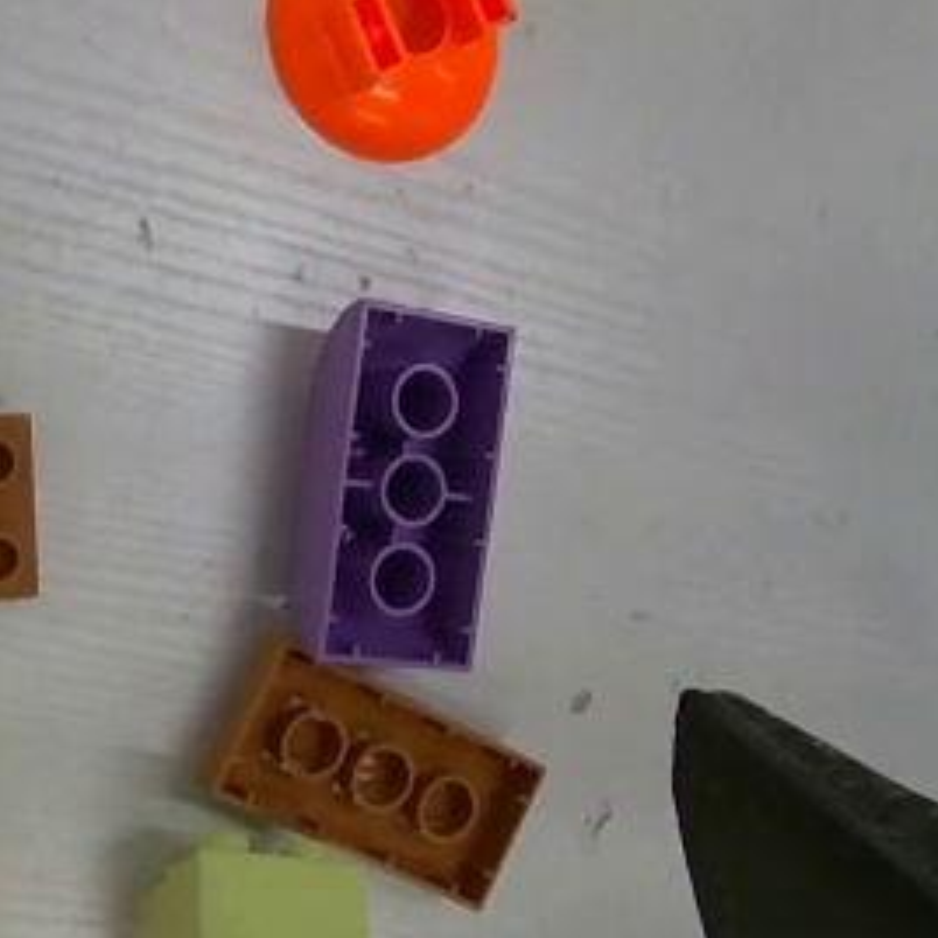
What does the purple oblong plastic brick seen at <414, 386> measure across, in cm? 3.5 cm
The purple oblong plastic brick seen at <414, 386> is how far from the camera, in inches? 9.8 in
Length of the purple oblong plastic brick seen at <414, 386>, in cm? 6.4 cm
